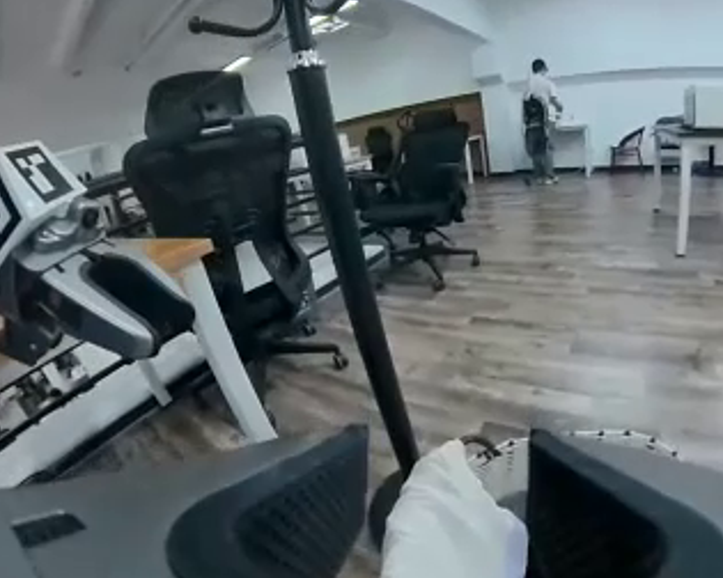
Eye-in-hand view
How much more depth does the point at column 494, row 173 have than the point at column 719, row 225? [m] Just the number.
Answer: 3.39
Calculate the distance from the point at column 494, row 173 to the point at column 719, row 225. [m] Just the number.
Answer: 3.71
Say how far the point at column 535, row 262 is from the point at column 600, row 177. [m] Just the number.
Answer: 3.10
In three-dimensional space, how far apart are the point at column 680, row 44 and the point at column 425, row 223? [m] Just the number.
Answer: 4.42
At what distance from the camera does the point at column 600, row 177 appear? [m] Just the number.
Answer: 3.77
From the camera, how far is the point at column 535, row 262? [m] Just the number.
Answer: 1.93
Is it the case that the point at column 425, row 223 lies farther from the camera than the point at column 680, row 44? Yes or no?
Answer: No.
